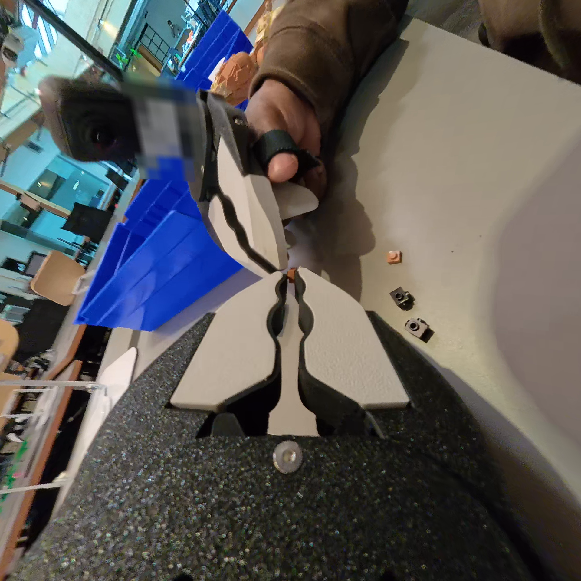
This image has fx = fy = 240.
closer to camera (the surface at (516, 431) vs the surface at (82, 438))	the surface at (516, 431)
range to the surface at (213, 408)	6.3 centimetres
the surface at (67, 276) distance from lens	166.6 centimetres
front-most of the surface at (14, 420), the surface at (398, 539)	the surface at (398, 539)
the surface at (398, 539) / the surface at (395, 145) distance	24.4 centimetres
